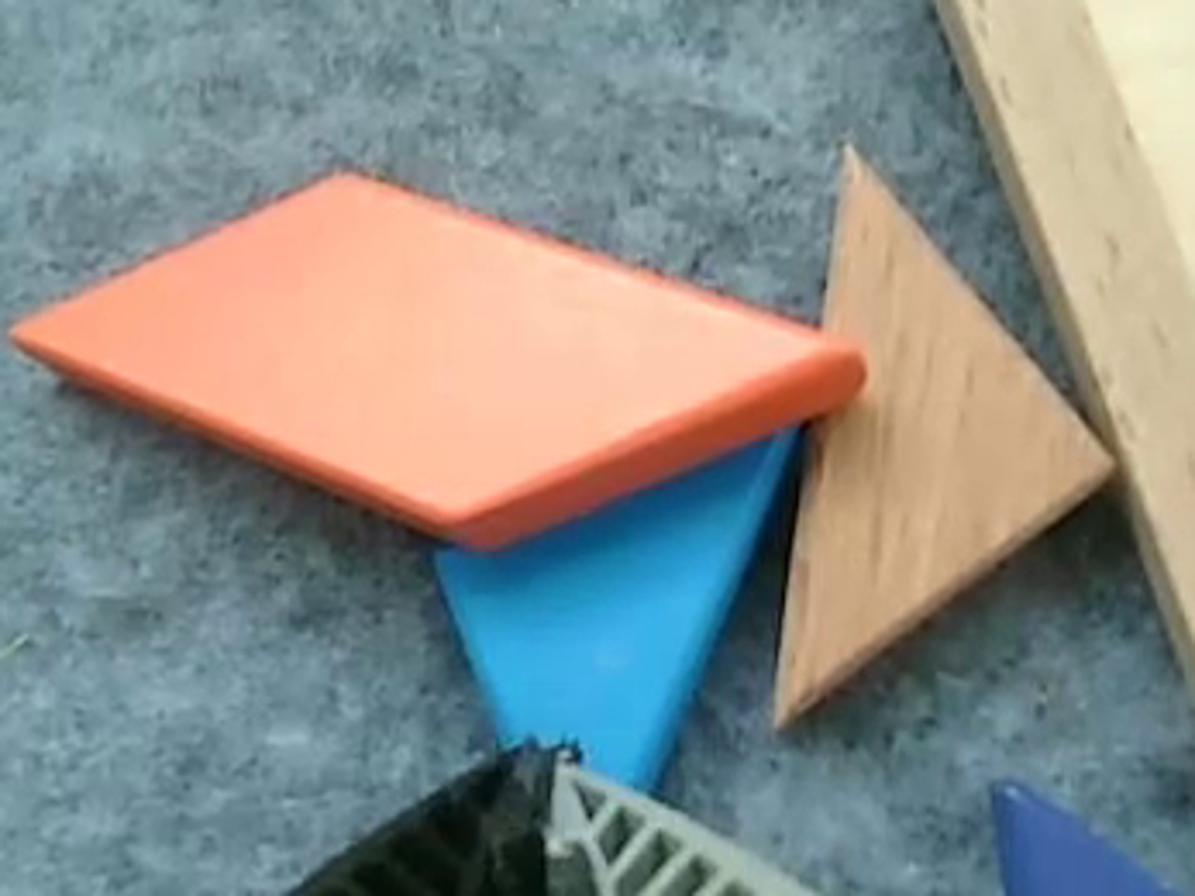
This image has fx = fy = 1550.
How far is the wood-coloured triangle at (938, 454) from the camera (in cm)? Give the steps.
Actual span ≈ 2.3 cm
Edge pixels: (809, 436), (1106, 478)
Span in the image = √((1106 - 809)² + (478 - 436)²) = 300 px
Distance = focal length · actual span / span in the image = 1550 · 2.3 / 300 = 11.9 cm
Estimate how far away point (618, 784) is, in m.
0.121
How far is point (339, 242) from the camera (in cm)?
12.6
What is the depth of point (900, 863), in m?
0.128
